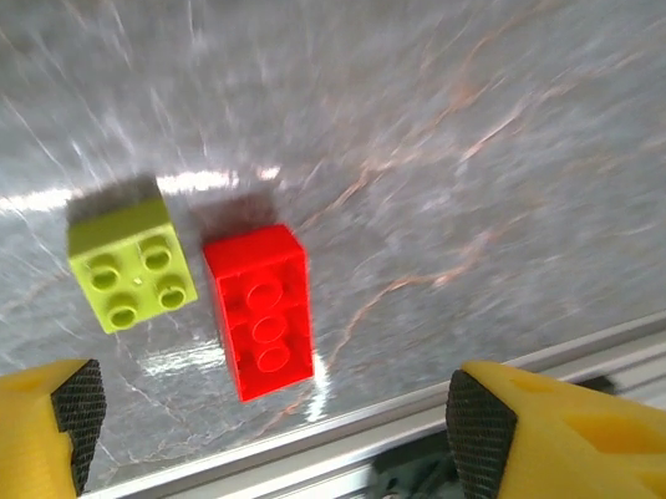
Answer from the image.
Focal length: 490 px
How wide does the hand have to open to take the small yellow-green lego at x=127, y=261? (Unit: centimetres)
3.1 centimetres
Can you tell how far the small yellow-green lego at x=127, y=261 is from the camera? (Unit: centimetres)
14.7 centimetres
